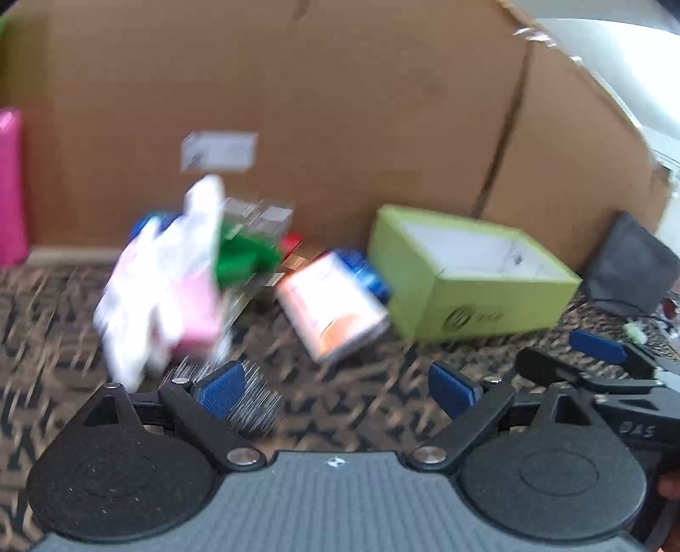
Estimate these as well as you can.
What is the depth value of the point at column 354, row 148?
14.0 inches
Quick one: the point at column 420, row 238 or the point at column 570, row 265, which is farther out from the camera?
The point at column 570, row 265
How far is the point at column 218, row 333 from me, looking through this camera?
9.0 inches
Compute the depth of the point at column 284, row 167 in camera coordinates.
13.7 inches
